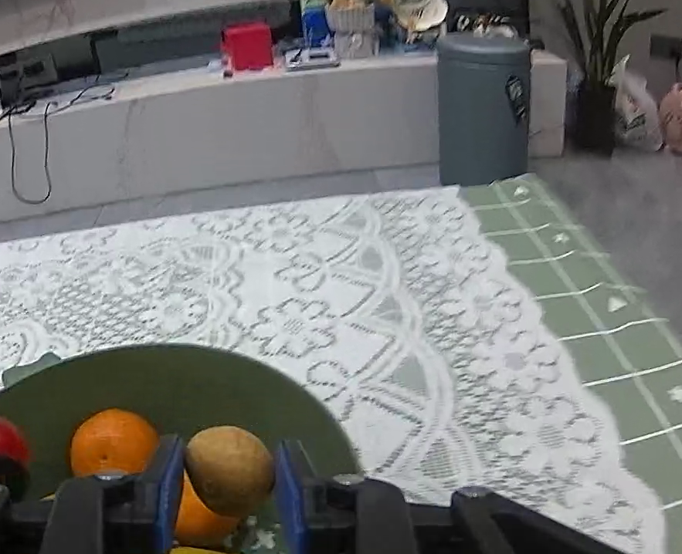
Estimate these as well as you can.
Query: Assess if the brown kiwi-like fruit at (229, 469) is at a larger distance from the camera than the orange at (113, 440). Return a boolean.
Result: false
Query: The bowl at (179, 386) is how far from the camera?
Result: Around 26.8 cm.
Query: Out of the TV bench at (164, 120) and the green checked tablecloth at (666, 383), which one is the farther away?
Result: My answer is the TV bench.
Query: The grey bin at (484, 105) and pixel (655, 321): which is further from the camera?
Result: The grey bin at (484, 105) is further away.
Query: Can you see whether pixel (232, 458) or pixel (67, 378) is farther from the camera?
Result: Pixel (67, 378) is the farther one.
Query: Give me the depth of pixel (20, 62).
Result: 155.2 cm from the camera.
